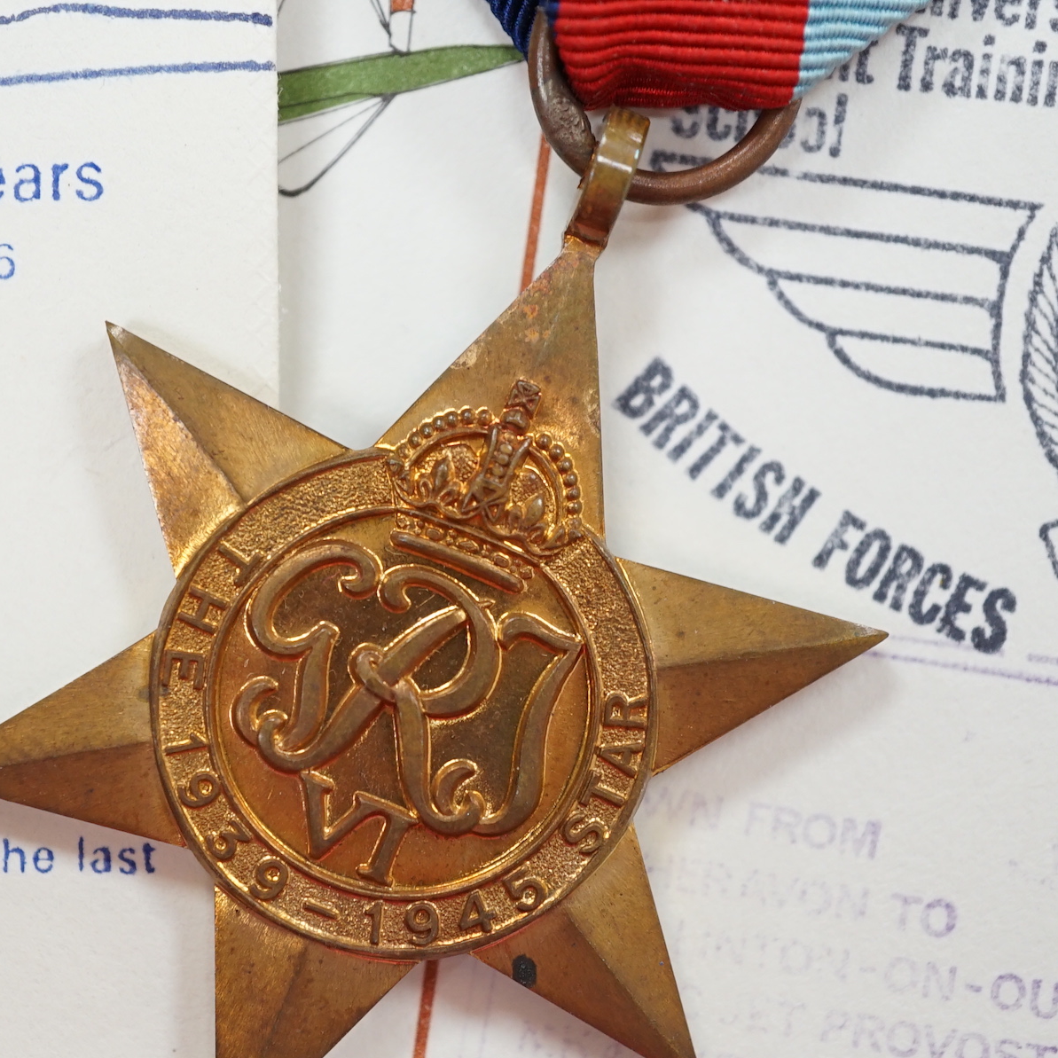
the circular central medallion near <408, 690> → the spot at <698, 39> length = 3.3 centimetres
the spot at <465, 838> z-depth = 8.3 centimetres
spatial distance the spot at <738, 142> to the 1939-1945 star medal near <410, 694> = 3.1 centimetres
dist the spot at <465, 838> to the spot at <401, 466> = 1.7 centimetres
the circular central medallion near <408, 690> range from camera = 8.2 centimetres
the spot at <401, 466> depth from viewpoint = 8.3 centimetres
